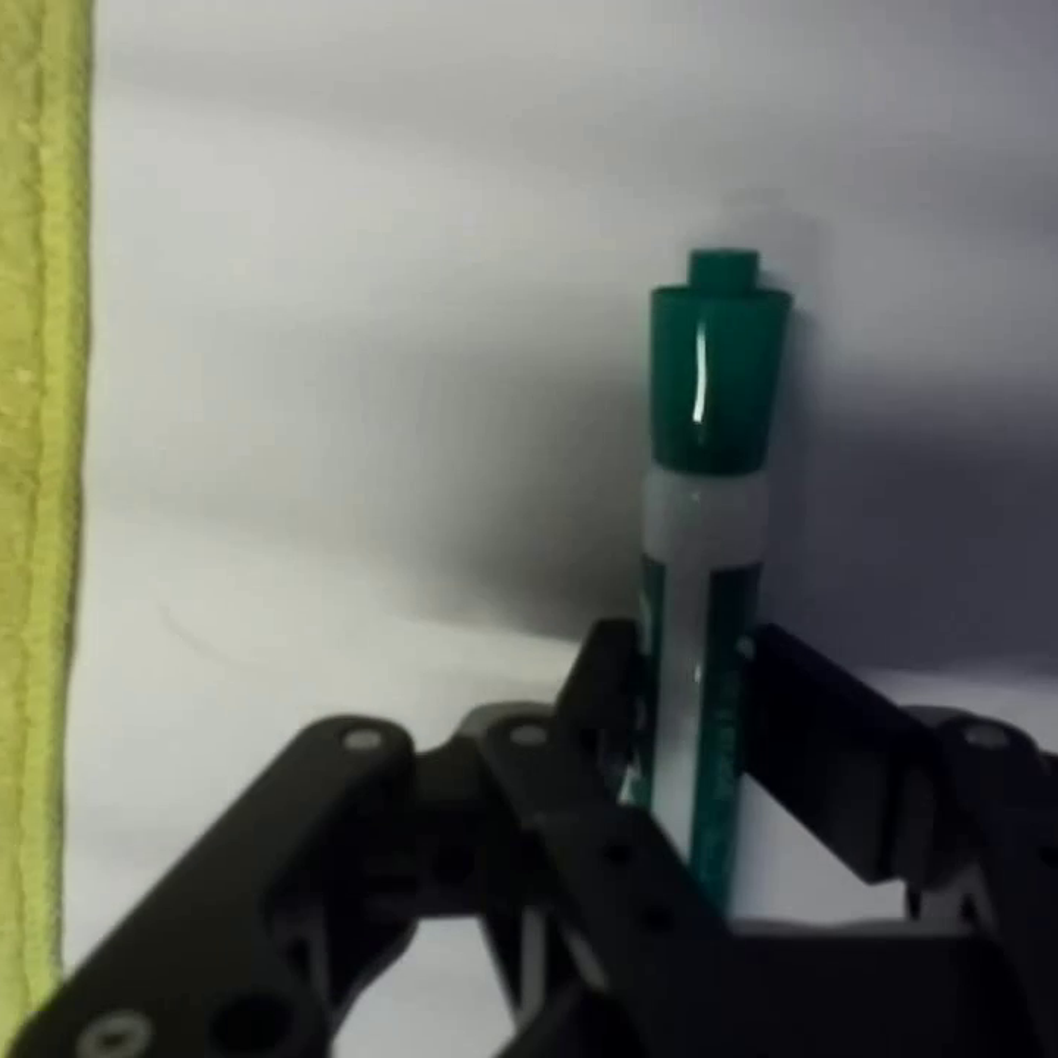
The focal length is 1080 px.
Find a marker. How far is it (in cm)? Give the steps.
Pixel: (717, 318)
Opposite edges: (642, 570), (757, 582)
Size in pixels = sqrt((757 - 642)**2 + (582 - 570)**2) = 116 px
Real size ~ 1.6 cm
Distance = focal length * real size / size in pixels = 1080 * 1.6 / 116 = 14.9 cm
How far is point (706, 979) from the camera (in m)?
0.08
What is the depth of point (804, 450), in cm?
16.0
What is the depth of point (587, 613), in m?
0.17
